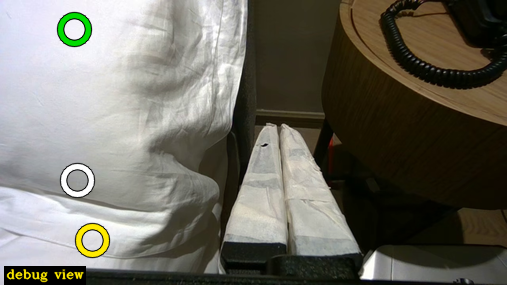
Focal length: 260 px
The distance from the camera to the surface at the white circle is 7.9 in.
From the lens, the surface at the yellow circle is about 8.1 in away.
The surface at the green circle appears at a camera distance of 8.4 in.
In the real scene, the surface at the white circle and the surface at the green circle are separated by 5.0 in, point to point.
